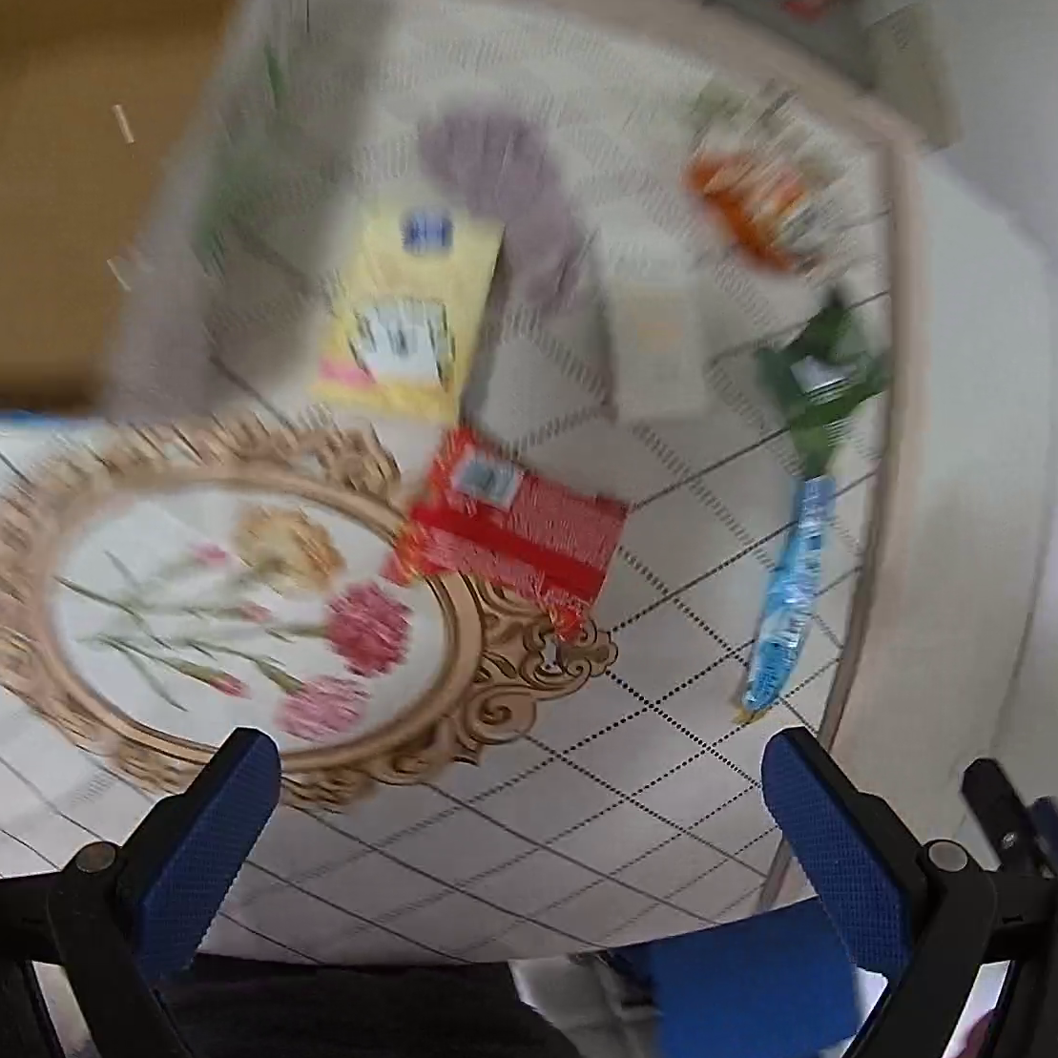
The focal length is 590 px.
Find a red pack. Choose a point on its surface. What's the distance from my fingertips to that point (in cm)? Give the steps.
Where the fingertips would meet: at (515, 711), depth ≈ 13.1 cm
Red pack: at (491, 519), depth ≈ 27.4 cm
Forward = object depth − fingertip depth = 27.4 − 13.1 = 14.3 cm
Right of the fingertips ≈ -1.1 cm
Down from the fingertips ≈ -5.3 cm
Distance = √(forward² + right² + down²) = √(14.3² + (-1.1)² + (-5.3)²) = 15.3 cm
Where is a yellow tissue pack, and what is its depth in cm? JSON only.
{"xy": [411, 295], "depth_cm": 24.4}
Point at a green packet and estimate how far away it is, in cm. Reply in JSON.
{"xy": [830, 368], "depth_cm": 30.3}
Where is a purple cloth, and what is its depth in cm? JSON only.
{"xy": [486, 157], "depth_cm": 23.7}
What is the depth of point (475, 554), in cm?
27.5
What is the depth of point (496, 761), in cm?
30.1
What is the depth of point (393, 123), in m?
0.22
